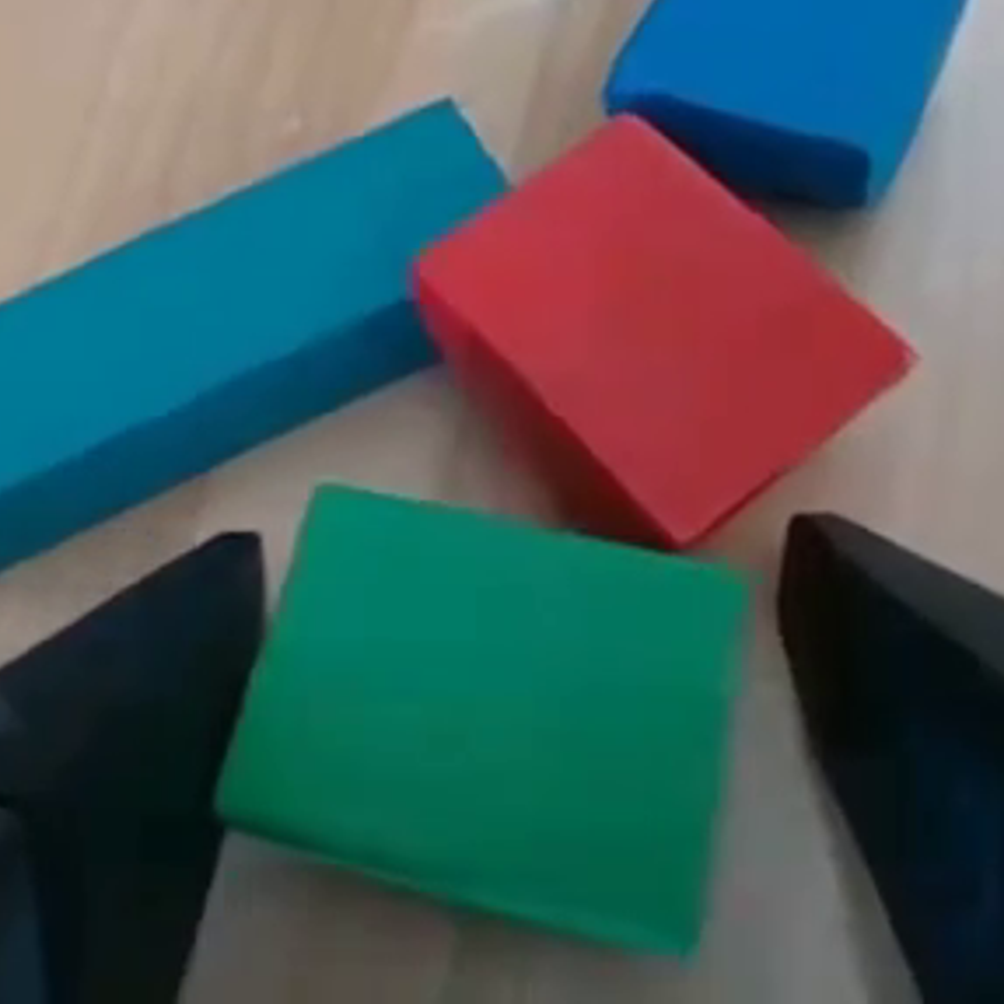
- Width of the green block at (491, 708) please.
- 3.4 cm
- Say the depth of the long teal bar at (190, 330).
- 10.8 cm
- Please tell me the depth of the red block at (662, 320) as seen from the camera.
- 9.3 cm
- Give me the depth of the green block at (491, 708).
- 7.8 cm
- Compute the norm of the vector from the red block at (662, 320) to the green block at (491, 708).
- 3.5 cm
